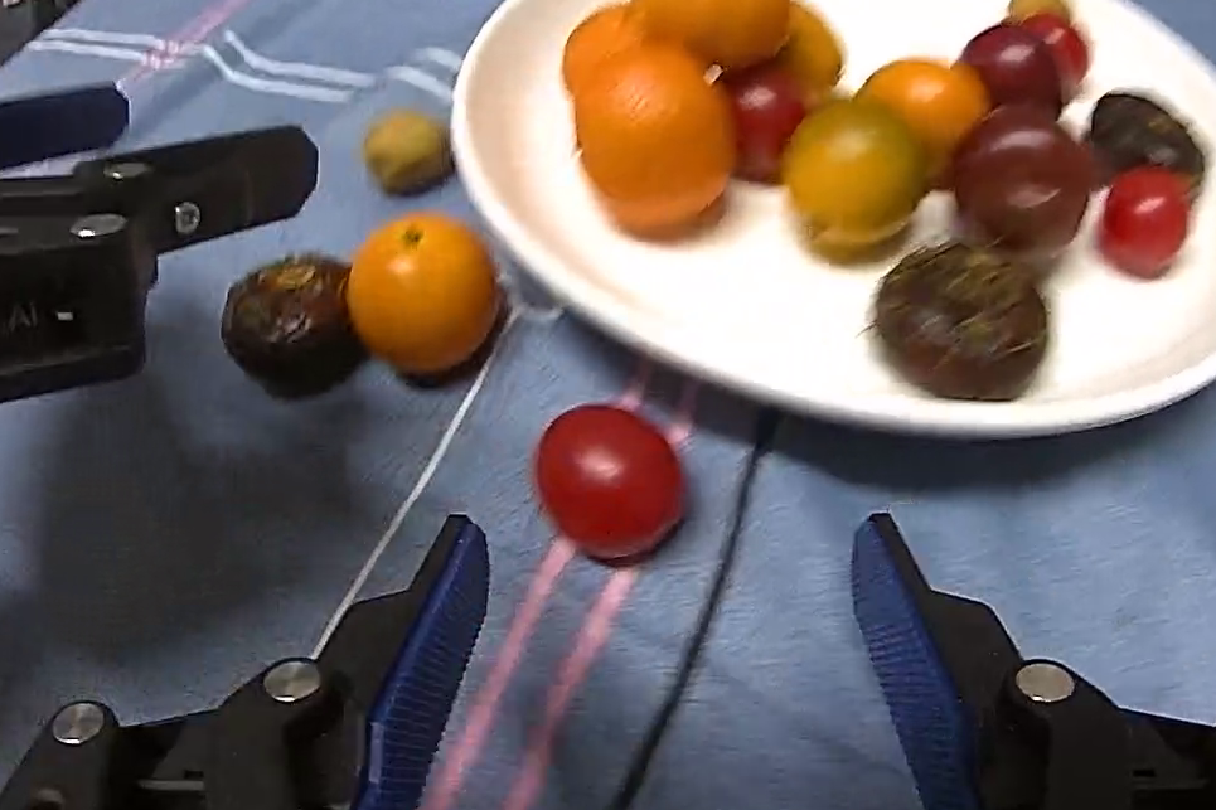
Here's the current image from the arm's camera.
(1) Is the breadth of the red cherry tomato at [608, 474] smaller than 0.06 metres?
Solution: Yes
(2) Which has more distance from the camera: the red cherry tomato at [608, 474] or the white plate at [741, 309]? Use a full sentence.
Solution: Between the white plate at [741, 309] and the red cherry tomato at [608, 474], the greater distance from the camera belongs to the white plate.
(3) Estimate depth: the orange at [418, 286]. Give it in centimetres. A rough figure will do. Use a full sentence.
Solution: The orange at [418, 286] appears at a camera distance of 17 centimetres.
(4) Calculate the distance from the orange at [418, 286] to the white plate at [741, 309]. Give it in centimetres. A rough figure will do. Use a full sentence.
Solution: A straight line from the orange at [418, 286] to the white plate at [741, 309] would be 8 centimetres long.
